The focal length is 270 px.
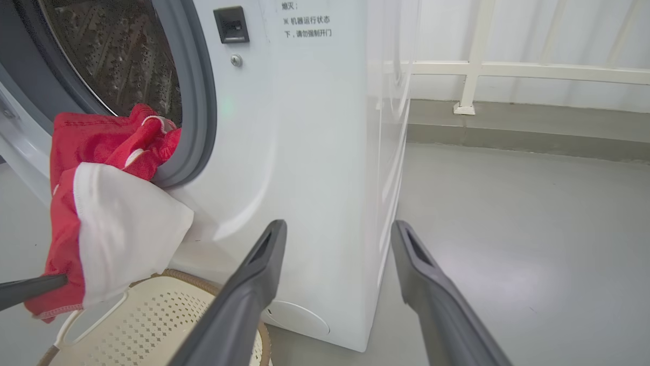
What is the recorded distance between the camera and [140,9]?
0.499 metres

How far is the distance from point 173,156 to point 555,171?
92.8 cm

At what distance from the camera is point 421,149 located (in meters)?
0.864

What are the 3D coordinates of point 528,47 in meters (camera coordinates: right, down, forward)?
(0.640, -0.429, 0.797)

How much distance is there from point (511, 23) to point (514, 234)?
654mm

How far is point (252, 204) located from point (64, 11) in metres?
0.394

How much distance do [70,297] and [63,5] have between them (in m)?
0.387

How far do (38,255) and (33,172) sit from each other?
497 mm

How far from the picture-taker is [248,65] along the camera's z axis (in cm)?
18.4

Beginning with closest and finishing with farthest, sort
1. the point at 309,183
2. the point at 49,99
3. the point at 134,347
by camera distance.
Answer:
the point at 309,183 → the point at 49,99 → the point at 134,347

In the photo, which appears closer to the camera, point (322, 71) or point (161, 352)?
point (322, 71)

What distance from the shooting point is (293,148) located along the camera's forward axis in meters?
0.193

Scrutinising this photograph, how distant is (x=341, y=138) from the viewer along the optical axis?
6.89 inches

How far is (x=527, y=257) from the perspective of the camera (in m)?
0.529

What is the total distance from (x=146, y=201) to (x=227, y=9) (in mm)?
215

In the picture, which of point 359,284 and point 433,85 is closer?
point 359,284

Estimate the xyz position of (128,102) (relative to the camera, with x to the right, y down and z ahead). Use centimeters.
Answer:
(-34.6, -14.3, 45.9)

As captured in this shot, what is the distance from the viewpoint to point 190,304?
44.3 centimetres

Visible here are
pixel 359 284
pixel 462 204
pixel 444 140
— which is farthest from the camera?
pixel 444 140

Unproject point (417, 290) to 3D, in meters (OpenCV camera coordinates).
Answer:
(0.028, 0.032, 0.078)

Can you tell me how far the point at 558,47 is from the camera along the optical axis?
0.772 m

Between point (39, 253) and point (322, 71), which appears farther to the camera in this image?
point (39, 253)

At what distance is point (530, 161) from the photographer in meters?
0.761
